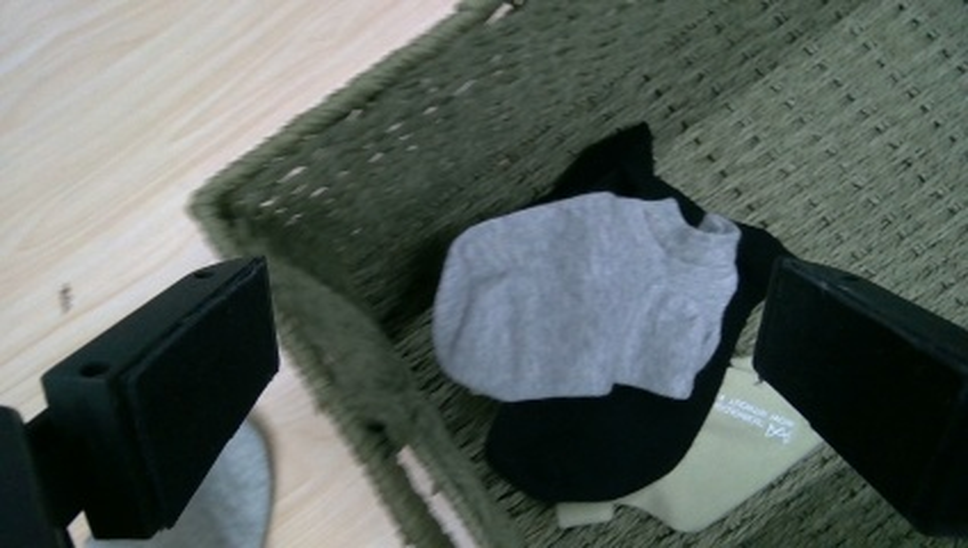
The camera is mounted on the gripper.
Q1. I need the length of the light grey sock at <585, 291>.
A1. The maximum extent of the light grey sock at <585, 291> is roughly 11.5 cm.

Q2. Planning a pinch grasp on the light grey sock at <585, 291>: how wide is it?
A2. The light grey sock at <585, 291> is approximately 7.5 cm in width.

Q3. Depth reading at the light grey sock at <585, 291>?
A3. In camera coordinates, the light grey sock at <585, 291> has a depth of 18.8 cm.

